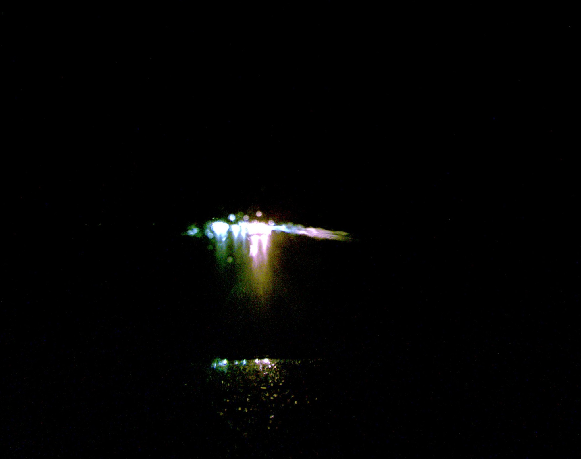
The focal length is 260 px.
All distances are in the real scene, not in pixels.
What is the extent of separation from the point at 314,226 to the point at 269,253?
27.3 metres

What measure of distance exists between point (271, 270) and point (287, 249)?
22.1 feet

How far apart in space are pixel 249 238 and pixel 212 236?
9490 mm

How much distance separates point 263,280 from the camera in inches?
303

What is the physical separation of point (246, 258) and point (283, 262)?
223 cm

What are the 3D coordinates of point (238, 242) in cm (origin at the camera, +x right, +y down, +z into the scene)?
(-443, 110, 2221)

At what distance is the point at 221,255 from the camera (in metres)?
13.4

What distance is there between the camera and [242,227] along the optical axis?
5478cm

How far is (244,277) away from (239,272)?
107 centimetres

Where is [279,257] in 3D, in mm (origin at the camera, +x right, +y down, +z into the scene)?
(-546, 1330, 12413)

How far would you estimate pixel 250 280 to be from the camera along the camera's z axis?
7.64 m

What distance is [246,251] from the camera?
15.1 meters

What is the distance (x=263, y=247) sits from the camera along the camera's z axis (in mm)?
17072

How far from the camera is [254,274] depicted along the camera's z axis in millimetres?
8619

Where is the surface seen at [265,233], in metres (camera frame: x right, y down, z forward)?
(-3.26, 0.57, 34.08)

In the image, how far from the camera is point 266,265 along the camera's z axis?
1016 cm

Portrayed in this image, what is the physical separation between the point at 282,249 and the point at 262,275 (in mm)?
8054

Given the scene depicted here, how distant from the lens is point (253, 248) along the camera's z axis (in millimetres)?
16494
